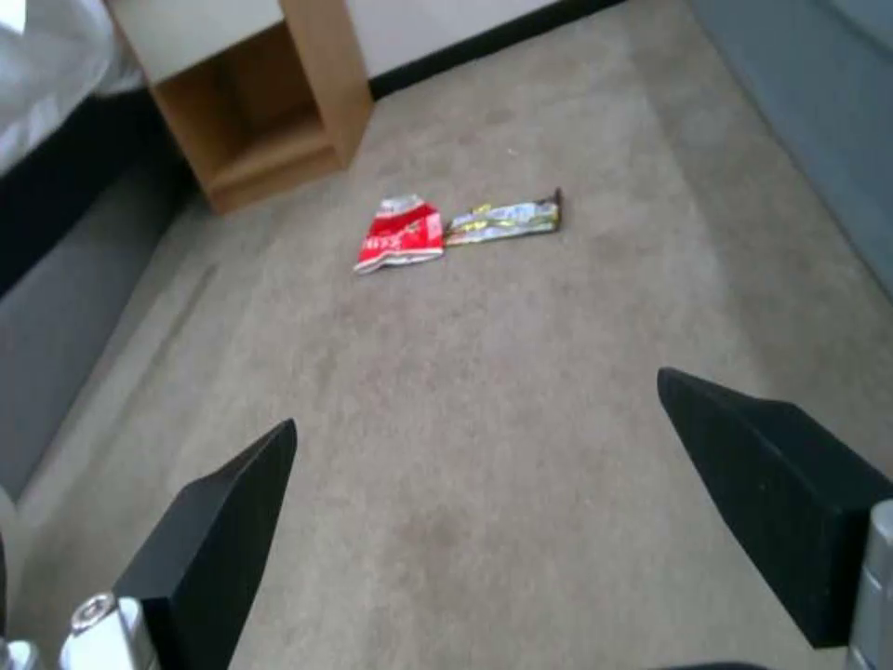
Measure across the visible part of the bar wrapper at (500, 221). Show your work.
Real size ≈ 19.1 cm
Edges: (445, 234), (561, 209)
Apparent size = √((561 − 445)² + (234 − 209)²) = 119 px
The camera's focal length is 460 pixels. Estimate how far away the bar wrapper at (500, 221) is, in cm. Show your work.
Distance = focal length × real size / apparent size = 460 × 19.1 / 119 = 73.8 cm
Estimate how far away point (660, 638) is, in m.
0.345
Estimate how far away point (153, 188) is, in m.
1.239
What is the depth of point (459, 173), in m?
0.886
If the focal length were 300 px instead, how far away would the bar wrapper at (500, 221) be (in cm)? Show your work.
Distance = focal length × real size / apparent size = 300 × 19.1 / 119 = 48.2 cm
